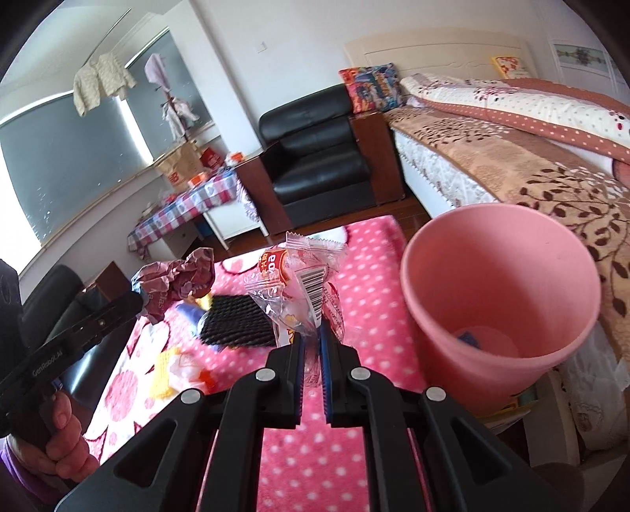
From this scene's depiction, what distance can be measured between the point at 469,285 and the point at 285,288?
30.5cm

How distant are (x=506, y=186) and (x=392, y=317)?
1.146ft

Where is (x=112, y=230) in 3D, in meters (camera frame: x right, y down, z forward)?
(-1.749, -0.322, 1.556)

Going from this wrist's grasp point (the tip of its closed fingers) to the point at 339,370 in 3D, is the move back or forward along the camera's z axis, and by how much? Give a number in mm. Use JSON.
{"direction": "back", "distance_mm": 47}

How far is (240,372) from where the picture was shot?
0.249 m

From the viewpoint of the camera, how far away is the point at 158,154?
1.992 metres

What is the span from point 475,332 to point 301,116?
175.0cm

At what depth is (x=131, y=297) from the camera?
0.448 ft

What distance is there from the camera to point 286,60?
1379 millimetres

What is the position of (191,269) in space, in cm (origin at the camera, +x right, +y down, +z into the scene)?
(-8.9, 0.2, 16.3)

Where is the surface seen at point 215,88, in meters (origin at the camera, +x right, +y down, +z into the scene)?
(-0.799, -1.476, 1.472)

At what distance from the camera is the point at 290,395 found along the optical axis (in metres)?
0.071

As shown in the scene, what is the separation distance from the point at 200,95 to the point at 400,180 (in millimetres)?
1764

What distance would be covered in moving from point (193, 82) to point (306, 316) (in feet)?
7.723

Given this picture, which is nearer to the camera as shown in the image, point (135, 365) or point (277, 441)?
point (277, 441)

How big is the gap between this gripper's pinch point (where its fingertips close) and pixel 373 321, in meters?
0.119

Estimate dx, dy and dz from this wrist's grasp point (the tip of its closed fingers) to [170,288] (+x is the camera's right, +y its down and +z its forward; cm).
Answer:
(-10.5, -2.2, 2.7)

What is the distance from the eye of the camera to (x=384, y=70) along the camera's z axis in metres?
1.218

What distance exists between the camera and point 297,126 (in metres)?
1.577

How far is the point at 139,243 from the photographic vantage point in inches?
68.47

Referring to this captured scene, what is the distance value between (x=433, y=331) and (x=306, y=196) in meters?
1.305

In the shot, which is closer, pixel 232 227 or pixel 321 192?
pixel 321 192

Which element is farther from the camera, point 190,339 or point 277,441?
point 190,339

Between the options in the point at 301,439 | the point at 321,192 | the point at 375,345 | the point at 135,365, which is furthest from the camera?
the point at 321,192

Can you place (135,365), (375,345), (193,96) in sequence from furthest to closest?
(193,96) > (135,365) > (375,345)

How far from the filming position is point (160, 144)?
6.289 ft

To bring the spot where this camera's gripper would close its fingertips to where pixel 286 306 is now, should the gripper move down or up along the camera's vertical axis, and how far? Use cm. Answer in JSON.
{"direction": "up", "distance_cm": 1.9}
